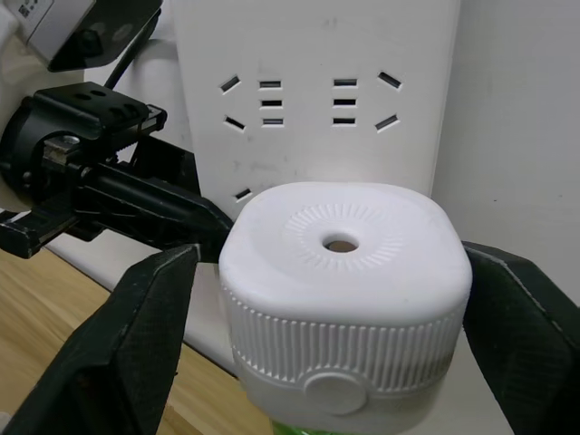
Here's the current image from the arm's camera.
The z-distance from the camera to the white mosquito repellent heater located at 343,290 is 7 cm.
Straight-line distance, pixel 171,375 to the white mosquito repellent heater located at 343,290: 4 cm.
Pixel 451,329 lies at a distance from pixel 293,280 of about 3 cm.
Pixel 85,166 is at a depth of 13 cm.
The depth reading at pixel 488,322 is 8 cm.
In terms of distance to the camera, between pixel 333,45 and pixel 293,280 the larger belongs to pixel 333,45.
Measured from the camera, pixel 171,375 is 7 cm away.
